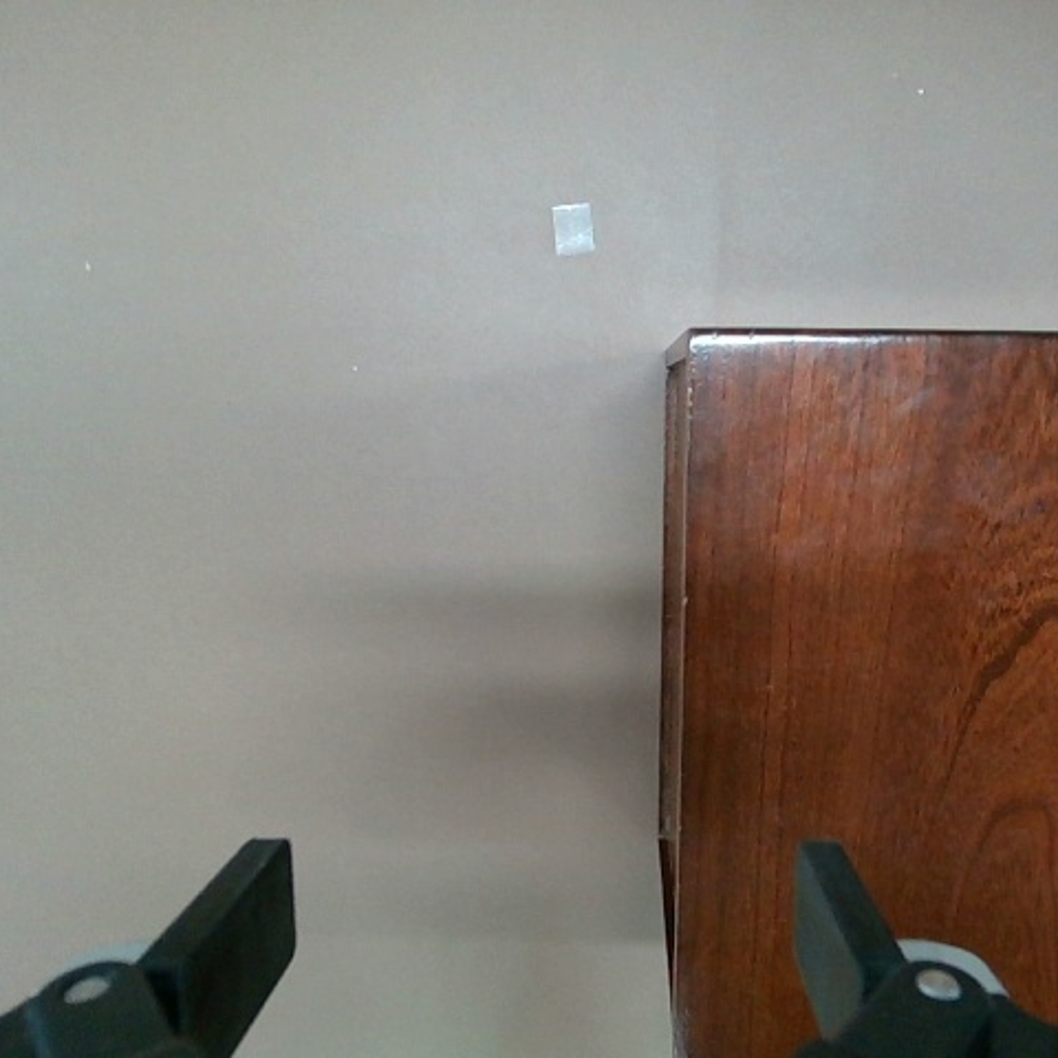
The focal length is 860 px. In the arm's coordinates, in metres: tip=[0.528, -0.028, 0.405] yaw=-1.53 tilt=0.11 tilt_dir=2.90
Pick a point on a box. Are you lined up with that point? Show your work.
Box: pixel (981, 686)
Going straight down, the gripper lands at: (603, 514)
Offset right in the picture ≈ 0.167 m
Offset up in the picture ≈ -0.044 m
Picture right, in the arm's axes = (cos(yaw), sin(yaw)) = (cos(-1.53), sin(-1.53)) = (0.041, -0.999)
Picture up, in the arm's axes = (-sin(yaw), cos(yaw)) = (0.999, 0.041)
Move = offset right × picture right + offset up × picture up = 0.167 × (0.041, -0.999) + (-0.044) × (0.999, 0.041) = (-0.037, -0.169) m
New position = tip + move = (0.528, -0.028) + (-0.037, -0.169) = (0.491, -0.197) m
Distance to move = √((-0.037)² + (-0.169)²) = 0.173 m
Lined up (within 0.02 m)? 0.173 ≥ 0.02, so no
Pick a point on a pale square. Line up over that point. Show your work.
Pale square: pixel (574, 232)
Going straight down, the gripper lands at: (603, 514)
Offset right in the picture ≈ -0.015 m
Offset up in the picture ≈ 0.179 m
Picture right, in the arm's axes = (cos(yaw), sin(yaw)) = (cos(-1.53), sin(-1.53)) = (0.041, -0.999)
Picture up, in the arm's axes = (-sin(yaw), cos(yaw)) = (0.999, 0.041)
Move = offset right × picture right + offset up × picture up = -0.015 × (0.041, -0.999) + 0.179 × (0.999, 0.041) = (0.178, 0.022) m
New position = tip + move = (0.528, -0.028) + (0.178, 0.022) = (0.706, -0.006) m
Distance to move = √(0.178² + 0.022²) = 0.179 m
Lined up already (within 0.02 m)? 0.179 ≥ 0.02, so no
